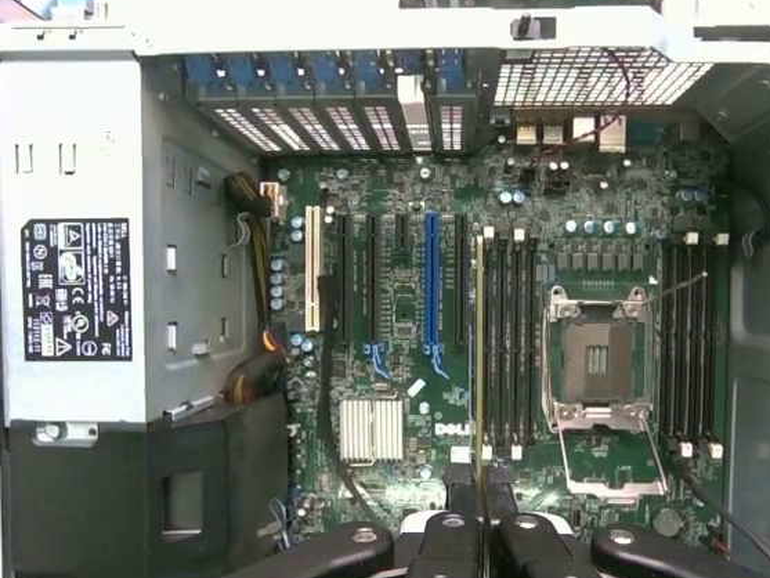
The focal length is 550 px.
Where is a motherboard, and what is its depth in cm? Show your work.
Location: (530, 311)
Edge pixels: (286, 331), (726, 331)
Span in pixels = 726 - 286 = 440 px
Physical span: about 30.9 cm
Depth = focal length * physical span / span in pixels = 550 * 30.9 / 440 = 38.6 cm
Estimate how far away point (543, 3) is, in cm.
33.9
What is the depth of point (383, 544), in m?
0.10
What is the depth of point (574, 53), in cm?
27.1
